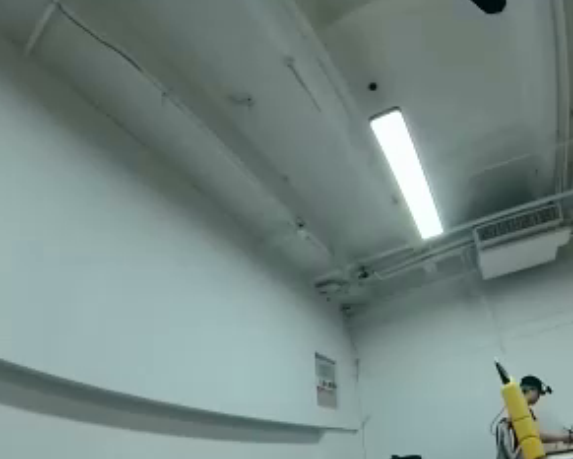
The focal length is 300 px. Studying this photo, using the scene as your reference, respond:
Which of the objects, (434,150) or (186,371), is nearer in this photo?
(186,371)

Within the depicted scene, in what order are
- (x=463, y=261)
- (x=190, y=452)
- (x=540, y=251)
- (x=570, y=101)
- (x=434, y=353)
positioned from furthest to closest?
(x=463, y=261), (x=434, y=353), (x=540, y=251), (x=570, y=101), (x=190, y=452)

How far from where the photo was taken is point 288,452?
6.506 feet

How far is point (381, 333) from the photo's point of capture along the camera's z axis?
10.853ft

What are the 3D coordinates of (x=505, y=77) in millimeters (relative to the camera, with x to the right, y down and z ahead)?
(1522, -1273, 1889)

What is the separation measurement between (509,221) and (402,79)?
1612 millimetres

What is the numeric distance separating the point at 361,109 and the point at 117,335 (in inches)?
77.77

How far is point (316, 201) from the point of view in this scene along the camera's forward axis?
2.801 m

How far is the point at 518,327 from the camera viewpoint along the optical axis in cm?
237.8

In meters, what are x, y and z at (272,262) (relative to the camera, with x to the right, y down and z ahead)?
(-0.134, 0.311, 2.864)

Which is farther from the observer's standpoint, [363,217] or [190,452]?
[363,217]

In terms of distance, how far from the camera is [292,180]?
2646 mm

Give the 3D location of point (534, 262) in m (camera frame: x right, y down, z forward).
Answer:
(2.619, 0.184, 2.508)

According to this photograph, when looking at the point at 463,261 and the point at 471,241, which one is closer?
the point at 471,241

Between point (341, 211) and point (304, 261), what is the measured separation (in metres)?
0.661

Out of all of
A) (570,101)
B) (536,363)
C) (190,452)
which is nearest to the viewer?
(190,452)

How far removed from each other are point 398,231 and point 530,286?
1.641 m

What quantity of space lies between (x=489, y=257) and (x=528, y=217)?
21.56 inches

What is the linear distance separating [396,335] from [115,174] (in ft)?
10.258

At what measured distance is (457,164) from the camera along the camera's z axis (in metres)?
2.474

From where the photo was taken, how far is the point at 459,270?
3.150 meters

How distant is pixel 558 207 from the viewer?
2.105 meters

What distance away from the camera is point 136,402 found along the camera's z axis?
1403 millimetres
